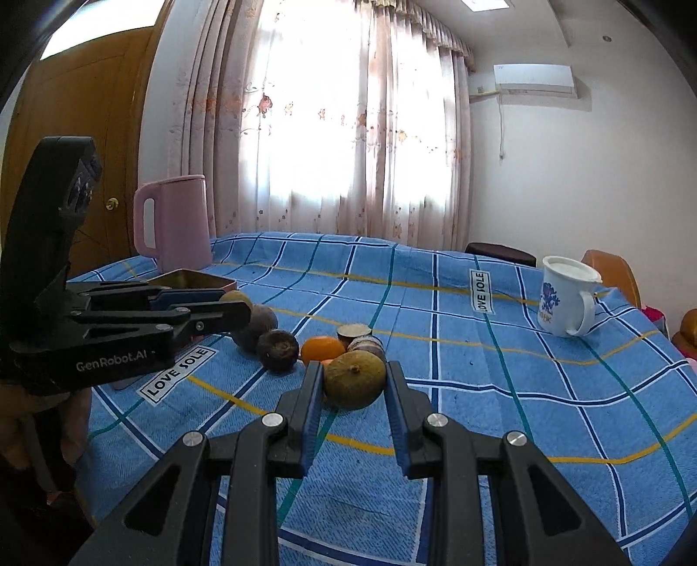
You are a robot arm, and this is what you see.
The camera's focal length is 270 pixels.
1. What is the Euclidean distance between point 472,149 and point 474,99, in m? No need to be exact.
Around 0.58 meters
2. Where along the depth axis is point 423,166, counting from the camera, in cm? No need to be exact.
Around 183 centimeters
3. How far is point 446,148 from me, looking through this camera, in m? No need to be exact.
Around 1.89 meters
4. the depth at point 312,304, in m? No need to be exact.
Around 0.36 meters
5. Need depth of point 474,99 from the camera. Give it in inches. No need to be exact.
Around 75 inches
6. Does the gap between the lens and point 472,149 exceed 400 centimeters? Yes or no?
No
